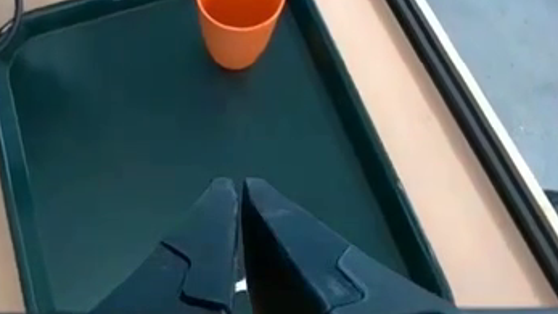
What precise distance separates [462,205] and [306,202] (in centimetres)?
15.0

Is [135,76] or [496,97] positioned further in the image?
[496,97]

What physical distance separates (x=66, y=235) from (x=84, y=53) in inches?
7.78

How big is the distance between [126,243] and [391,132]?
28.7 centimetres

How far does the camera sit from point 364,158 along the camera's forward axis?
0.540 metres

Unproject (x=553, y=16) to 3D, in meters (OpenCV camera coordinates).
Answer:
(0.867, -0.450, 1.786)

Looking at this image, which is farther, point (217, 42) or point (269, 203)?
point (217, 42)

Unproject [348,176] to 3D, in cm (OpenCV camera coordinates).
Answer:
(6.6, 1.8, 53.7)

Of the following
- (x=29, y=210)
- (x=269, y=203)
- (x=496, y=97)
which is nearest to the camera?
(x=269, y=203)

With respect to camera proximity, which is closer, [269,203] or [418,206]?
[269,203]

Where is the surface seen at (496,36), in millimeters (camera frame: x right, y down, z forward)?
(671, -382, 1736)

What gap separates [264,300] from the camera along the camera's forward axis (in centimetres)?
8.9

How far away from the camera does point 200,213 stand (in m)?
0.087

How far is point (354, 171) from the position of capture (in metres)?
0.540

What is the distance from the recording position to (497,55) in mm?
1711

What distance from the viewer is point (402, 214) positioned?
0.515m

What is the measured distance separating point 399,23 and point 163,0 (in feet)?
0.869

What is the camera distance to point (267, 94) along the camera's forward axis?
0.554 m

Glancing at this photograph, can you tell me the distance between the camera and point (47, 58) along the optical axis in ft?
1.750

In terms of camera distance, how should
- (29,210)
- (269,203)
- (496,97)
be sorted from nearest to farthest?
(269,203), (29,210), (496,97)

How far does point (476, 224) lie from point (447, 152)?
0.243ft

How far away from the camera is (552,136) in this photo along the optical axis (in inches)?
64.70

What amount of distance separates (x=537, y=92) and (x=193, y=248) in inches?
70.89
